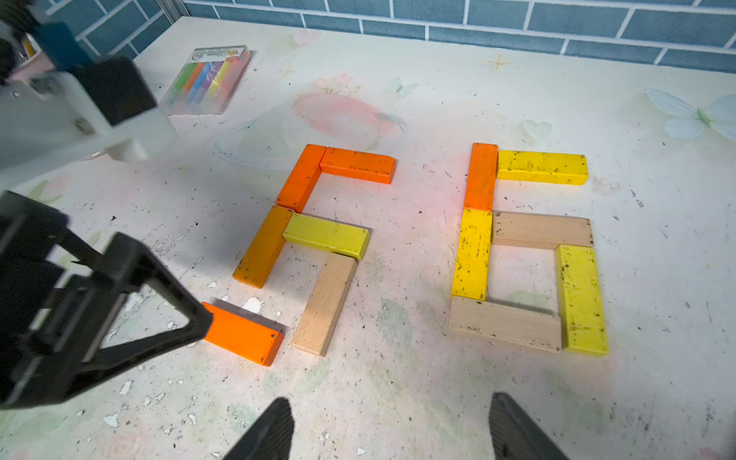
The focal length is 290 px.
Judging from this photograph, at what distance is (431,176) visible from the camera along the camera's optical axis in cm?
34.4

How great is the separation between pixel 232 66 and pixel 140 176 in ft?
0.739

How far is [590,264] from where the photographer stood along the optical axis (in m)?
0.249

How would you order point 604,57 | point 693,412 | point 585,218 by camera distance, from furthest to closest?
1. point 604,57
2. point 585,218
3. point 693,412

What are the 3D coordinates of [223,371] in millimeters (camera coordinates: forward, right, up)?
(270, -134, -123)

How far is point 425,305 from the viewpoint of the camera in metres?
0.269

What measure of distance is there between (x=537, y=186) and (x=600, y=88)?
18.6 centimetres

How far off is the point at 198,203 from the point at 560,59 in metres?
0.536

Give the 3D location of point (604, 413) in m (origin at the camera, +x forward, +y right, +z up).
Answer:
(0.205, 0.182, -0.131)

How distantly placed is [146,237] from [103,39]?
1.508 ft

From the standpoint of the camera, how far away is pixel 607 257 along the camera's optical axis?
0.263 metres

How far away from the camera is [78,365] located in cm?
13.6

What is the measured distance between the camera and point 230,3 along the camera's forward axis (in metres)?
0.613

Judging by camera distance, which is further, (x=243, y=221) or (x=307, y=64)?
(x=307, y=64)

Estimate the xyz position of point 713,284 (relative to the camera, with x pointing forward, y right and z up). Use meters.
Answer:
(0.235, 0.306, -0.044)

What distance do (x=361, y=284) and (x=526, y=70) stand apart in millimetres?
374

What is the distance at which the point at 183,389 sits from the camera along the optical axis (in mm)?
268

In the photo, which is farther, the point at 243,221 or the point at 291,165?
the point at 291,165

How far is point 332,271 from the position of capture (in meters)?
0.289

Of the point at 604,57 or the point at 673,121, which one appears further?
the point at 604,57

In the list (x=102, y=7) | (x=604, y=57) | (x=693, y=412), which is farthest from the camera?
(x=102, y=7)

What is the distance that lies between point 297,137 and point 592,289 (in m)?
0.384

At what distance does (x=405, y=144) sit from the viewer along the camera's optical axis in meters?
0.377
